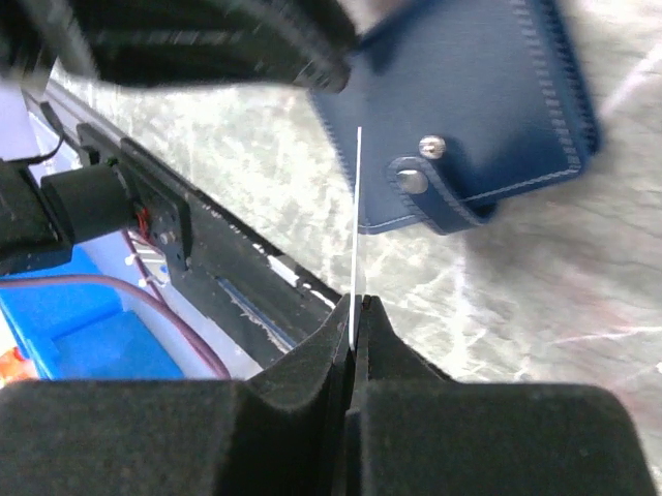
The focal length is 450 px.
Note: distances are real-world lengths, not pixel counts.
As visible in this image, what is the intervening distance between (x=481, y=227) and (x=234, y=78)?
0.108 m

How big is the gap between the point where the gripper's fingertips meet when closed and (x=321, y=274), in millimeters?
126

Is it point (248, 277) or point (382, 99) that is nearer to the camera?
point (382, 99)

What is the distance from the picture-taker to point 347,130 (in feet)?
0.628

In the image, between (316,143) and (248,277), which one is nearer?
(316,143)

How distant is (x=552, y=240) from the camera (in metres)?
0.156

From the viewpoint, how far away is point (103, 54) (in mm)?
135

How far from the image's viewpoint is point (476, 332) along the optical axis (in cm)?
19.9

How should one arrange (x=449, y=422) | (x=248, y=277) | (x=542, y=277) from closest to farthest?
(x=449, y=422) → (x=542, y=277) → (x=248, y=277)

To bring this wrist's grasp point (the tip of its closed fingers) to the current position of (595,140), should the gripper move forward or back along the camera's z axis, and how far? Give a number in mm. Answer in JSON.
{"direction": "back", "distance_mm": 18}

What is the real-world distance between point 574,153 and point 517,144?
0.71 inches

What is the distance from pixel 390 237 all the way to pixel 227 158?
5.61 inches

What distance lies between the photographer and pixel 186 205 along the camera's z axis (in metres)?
0.373

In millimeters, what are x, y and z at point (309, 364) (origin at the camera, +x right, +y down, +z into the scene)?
(-4, 22, 87)

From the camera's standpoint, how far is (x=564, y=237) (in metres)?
0.152

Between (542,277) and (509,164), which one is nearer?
(509,164)

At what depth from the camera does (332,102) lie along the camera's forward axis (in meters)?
0.192

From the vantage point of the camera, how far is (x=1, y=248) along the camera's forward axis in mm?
348

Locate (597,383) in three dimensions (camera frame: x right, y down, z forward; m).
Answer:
(0.103, 0.053, 0.163)

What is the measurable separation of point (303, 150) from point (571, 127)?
0.146 metres

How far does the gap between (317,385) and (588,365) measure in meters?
0.138

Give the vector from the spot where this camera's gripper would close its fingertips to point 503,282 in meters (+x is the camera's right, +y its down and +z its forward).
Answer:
(0.061, -0.004, 0.029)

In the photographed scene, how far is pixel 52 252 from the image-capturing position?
0.378m

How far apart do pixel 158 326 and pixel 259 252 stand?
304 mm

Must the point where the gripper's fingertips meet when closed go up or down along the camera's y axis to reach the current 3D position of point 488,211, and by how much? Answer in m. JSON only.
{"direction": "up", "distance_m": 0.032}

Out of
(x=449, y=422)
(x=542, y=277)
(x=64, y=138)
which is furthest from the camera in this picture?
(x=64, y=138)

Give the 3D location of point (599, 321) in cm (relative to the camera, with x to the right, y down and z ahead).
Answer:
(9.8, 2.7, 15.4)
